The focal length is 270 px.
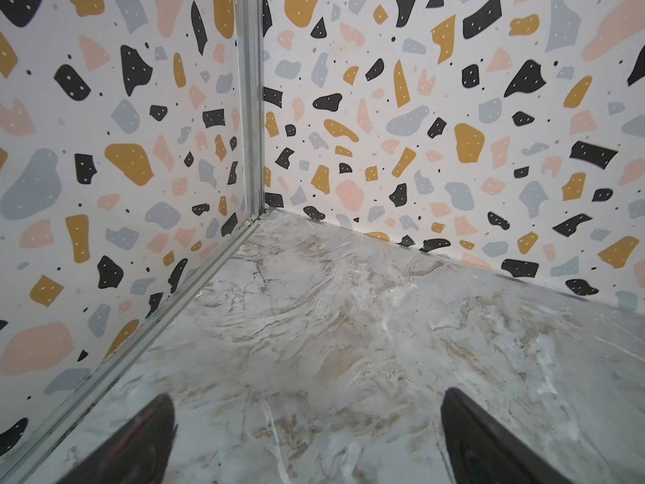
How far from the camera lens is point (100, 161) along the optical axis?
0.277 meters

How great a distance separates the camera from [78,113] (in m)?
0.246

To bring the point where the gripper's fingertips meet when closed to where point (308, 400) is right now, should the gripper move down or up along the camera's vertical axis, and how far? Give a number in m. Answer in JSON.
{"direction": "down", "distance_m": 0.105}

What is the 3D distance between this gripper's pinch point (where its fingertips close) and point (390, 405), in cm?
24.0

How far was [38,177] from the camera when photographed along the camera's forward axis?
228mm

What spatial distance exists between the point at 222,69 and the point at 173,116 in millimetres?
120

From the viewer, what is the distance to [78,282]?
0.280 metres

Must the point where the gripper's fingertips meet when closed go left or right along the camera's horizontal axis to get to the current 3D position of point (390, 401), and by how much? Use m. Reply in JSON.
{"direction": "right", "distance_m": 0.079}

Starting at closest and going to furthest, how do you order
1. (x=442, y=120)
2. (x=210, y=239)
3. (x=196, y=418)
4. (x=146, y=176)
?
(x=196, y=418) < (x=146, y=176) < (x=442, y=120) < (x=210, y=239)

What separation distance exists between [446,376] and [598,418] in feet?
0.534

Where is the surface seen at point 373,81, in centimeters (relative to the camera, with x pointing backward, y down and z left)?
(-43.2, -23.2, -7.7)

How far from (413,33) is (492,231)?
325 mm

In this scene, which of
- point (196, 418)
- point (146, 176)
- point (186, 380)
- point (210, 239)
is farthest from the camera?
point (210, 239)

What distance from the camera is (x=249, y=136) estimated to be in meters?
0.507

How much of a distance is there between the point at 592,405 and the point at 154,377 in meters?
0.496

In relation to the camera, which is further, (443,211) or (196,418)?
(443,211)

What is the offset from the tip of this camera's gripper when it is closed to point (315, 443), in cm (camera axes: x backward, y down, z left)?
(-16.1, 12.8, 0.2)

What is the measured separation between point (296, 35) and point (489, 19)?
264 millimetres

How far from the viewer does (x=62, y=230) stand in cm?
25.5

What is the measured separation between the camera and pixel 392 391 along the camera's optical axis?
30.4cm

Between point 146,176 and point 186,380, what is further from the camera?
point 146,176

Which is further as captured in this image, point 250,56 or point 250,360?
point 250,56

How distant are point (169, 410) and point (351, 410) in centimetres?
23.9

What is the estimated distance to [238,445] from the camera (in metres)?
0.244

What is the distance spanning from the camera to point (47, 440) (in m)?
0.260

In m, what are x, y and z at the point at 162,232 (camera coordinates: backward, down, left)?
(-0.378, -0.012, 0.231)

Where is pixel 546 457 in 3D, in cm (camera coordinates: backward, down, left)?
(-27.4, 20.0, -22.0)
